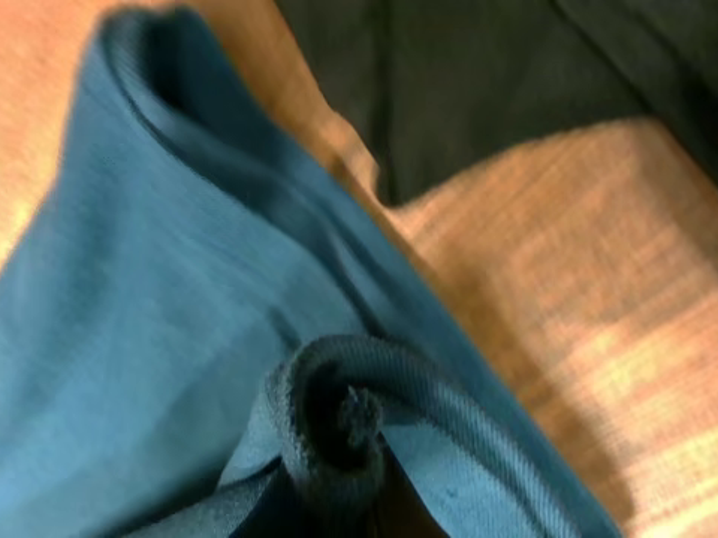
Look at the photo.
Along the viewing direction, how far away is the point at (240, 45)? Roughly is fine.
Approximately 13 cm.
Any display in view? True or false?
false
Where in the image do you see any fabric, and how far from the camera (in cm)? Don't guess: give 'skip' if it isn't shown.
(148, 299), 16 cm
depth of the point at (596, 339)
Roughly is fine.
About 11 cm from the camera.
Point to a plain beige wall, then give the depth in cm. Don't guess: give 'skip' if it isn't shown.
skip
